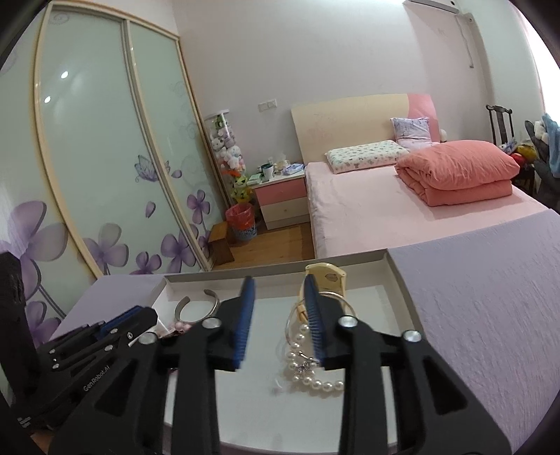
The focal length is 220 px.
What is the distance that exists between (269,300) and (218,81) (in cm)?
217.2

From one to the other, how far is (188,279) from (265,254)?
138.9 cm

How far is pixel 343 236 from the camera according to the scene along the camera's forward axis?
880 mm

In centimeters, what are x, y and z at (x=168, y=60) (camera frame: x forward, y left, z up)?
(133.0, 101.9, 153.2)

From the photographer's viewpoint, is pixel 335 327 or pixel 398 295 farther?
pixel 398 295

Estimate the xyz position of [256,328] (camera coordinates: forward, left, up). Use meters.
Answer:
(0.223, 0.026, -0.113)

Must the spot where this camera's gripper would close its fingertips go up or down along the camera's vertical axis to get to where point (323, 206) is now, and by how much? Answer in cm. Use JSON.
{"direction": "up", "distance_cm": 14.9}

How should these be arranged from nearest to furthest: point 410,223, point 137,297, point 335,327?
point 335,327 < point 137,297 < point 410,223

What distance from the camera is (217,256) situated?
1708mm

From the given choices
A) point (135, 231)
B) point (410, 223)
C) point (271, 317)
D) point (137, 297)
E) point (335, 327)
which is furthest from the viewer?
point (135, 231)

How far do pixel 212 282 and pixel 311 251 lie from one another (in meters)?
1.317

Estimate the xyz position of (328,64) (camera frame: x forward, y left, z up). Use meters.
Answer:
(1.548, -0.457, 1.509)

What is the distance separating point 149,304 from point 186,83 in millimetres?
2191

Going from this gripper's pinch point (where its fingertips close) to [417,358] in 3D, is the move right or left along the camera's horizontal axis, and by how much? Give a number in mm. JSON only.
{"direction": "right", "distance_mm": 46}

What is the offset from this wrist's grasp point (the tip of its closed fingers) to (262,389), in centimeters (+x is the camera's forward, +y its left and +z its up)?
(2.6, 1.7, -10.9)

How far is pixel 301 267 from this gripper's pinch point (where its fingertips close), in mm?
133

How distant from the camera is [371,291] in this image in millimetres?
224

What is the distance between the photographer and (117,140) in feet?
2.969

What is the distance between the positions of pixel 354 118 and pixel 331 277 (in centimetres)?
193.0

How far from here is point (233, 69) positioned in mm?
1641

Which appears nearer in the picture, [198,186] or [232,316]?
[232,316]

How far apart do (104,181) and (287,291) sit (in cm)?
111.1

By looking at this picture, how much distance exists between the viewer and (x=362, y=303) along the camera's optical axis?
0.213 metres

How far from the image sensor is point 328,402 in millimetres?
130

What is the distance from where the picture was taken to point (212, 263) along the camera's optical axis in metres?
1.732

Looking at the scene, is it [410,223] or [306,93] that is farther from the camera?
[306,93]

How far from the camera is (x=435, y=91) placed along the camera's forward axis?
146.8 centimetres
